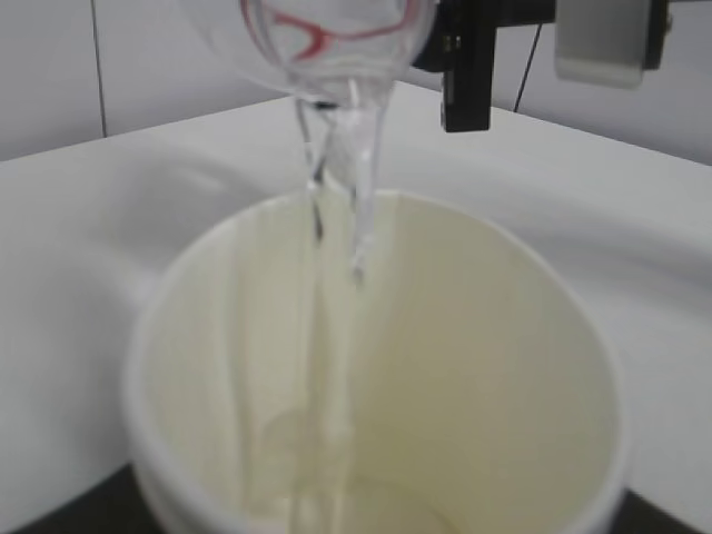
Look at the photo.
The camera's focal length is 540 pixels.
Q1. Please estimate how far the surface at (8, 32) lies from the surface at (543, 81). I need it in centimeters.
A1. 45.3 cm.

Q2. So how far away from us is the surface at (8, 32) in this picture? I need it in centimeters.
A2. 35.2 cm.

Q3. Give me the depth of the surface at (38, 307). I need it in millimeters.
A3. 239 mm.

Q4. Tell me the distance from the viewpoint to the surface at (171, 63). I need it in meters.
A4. 0.439 m.

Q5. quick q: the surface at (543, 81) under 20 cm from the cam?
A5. No.

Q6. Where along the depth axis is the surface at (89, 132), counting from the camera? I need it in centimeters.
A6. 39.7 cm.

